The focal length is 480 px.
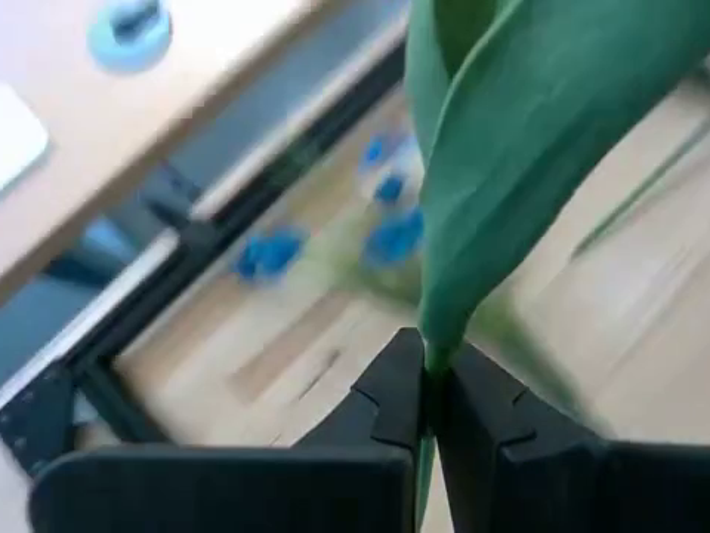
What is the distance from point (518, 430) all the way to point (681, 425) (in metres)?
0.304

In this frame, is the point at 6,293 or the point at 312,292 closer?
the point at 312,292

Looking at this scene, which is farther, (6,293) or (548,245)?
(6,293)

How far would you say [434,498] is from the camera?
11.86 inches

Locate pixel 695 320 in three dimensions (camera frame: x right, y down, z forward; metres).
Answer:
(0.227, 0.036, 0.301)

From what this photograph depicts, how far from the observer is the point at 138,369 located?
35.3cm

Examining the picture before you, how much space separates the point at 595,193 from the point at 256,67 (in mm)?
291

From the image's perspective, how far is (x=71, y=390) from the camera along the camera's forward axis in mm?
334

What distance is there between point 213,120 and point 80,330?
7.71 inches

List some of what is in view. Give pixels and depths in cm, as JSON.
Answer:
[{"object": "long green leaf", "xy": [434, 341], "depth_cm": 8.9}]

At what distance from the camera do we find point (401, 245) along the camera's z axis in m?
0.343

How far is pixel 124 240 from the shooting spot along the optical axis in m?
0.379

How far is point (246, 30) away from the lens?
0.413 meters

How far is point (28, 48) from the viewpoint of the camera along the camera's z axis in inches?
17.47

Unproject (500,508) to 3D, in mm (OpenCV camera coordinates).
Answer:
(19, 31, 59)

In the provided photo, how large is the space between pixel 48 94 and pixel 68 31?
0.062 meters

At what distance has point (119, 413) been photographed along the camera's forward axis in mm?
328

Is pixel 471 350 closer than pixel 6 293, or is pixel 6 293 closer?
pixel 471 350
